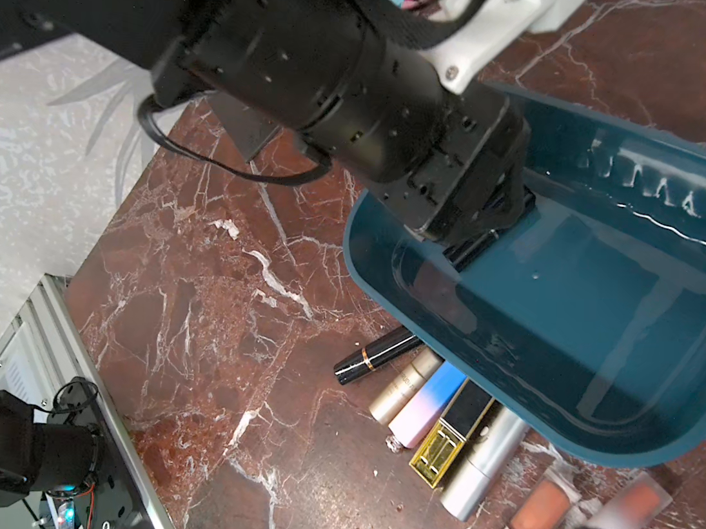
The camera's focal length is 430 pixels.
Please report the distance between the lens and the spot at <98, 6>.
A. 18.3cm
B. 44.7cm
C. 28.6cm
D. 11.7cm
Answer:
D
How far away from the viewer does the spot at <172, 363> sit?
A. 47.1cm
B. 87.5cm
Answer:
A
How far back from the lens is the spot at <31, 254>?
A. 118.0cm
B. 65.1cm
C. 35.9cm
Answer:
B
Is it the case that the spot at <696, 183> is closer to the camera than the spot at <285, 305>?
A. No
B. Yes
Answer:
B
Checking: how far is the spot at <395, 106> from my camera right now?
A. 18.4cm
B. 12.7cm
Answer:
A
